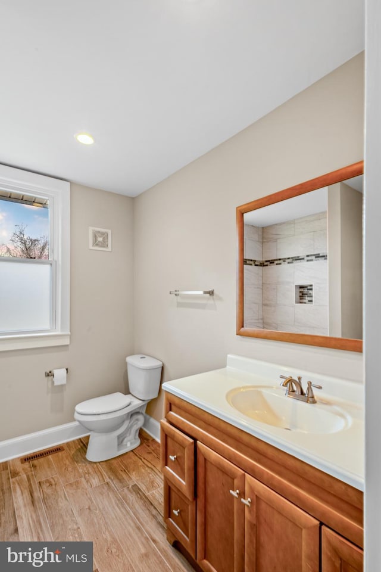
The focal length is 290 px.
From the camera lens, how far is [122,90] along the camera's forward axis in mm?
1499

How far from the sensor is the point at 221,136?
1908 millimetres

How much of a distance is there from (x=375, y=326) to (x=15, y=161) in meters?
2.76

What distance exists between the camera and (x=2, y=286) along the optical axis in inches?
93.4

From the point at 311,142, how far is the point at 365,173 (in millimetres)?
1335

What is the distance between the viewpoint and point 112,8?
1.08m

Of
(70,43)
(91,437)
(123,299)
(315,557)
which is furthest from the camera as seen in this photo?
(123,299)

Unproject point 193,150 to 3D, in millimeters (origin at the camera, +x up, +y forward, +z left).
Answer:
(993, 2092, -20)

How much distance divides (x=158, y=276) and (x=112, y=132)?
1.22m

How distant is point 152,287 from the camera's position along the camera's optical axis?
275 cm

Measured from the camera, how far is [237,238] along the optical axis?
5.96 feet

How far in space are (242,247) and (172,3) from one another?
1.16m

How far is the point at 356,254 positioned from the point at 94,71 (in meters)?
1.49

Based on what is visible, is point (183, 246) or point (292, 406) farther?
point (183, 246)

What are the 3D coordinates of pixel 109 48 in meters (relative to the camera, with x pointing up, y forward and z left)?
(1.04, 1.26, 0.36)

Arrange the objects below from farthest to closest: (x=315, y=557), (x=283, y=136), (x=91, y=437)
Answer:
(x=91, y=437), (x=283, y=136), (x=315, y=557)

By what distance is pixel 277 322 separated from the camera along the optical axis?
62.3 inches

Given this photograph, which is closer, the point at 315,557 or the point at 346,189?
the point at 315,557

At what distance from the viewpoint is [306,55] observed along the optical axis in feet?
4.19

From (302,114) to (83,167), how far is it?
1.72m

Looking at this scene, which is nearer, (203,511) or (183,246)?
(203,511)

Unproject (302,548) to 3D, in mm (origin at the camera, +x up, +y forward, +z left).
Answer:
(-792, 862, -339)

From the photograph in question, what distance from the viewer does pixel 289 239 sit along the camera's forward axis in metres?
1.54
